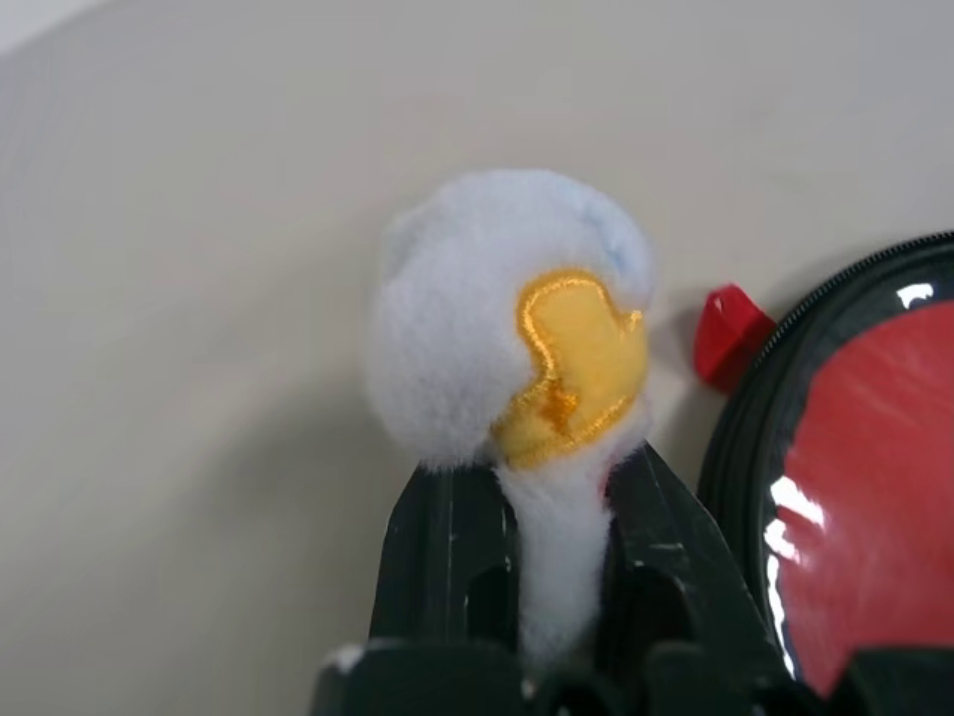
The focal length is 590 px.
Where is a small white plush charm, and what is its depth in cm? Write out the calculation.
Pixel: (509, 357)
Edge pixels: (379, 412), (646, 423)
Size in pixels = √((646 - 379)² + (423 - 412)²) = 267 px
Real size ≈ 3.3 cm
Depth = focal length × real size / size in pixels = 590 × 3.3 / 267 = 7.3 cm
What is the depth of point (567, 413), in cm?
6.8
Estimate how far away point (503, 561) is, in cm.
6.1
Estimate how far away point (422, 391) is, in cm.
6.8
